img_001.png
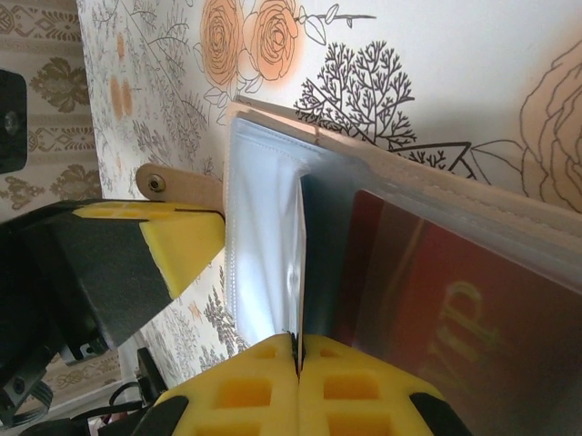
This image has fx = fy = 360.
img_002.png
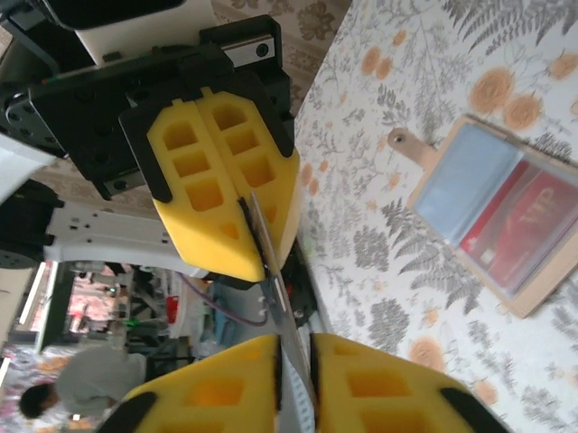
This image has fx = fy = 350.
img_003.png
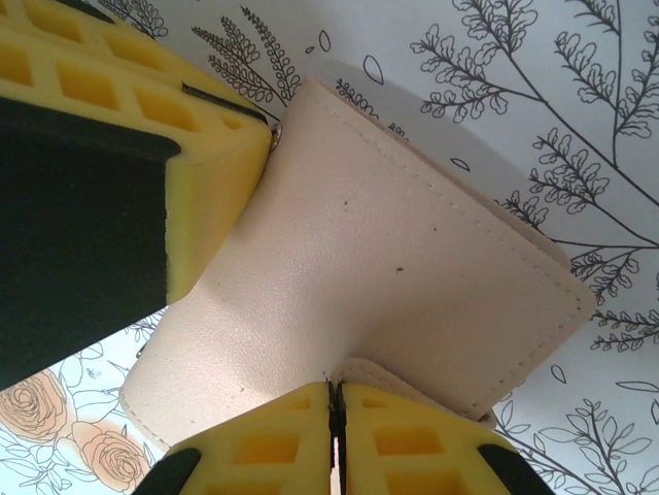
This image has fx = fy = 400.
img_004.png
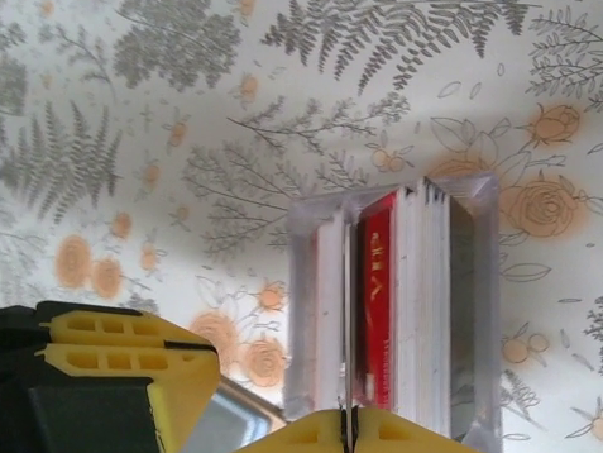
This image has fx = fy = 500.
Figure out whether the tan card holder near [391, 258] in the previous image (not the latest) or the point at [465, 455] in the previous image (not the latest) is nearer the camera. the point at [465, 455] in the previous image (not the latest)
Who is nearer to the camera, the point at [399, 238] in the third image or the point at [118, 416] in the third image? the point at [399, 238] in the third image
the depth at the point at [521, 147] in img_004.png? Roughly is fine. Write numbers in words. two hundred twenty-nine millimetres
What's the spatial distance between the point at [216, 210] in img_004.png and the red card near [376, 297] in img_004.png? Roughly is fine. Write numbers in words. one hundred forty-eight millimetres
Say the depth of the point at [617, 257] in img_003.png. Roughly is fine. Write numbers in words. ninety-one millimetres
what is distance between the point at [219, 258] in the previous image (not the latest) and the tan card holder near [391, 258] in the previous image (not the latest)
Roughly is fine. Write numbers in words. forty-three millimetres
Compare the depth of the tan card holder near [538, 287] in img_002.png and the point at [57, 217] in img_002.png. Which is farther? the point at [57, 217] in img_002.png
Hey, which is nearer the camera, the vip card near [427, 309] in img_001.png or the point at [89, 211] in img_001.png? the vip card near [427, 309] in img_001.png
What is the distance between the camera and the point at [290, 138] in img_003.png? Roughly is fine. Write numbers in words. eighty-nine millimetres
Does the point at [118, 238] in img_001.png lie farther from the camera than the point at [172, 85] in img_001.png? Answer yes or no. no
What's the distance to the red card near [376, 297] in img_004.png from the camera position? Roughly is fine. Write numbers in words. two hundred five millimetres
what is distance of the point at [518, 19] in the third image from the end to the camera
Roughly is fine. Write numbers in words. two hundred ninety-nine millimetres
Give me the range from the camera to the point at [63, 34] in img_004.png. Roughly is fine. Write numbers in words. four hundred twenty-nine millimetres
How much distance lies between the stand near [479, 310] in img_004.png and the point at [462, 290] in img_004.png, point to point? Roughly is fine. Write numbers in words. thirteen millimetres
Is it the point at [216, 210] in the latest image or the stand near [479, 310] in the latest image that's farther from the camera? the point at [216, 210] in the latest image
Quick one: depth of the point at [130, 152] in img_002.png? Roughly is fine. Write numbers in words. one hundred fifty-two millimetres
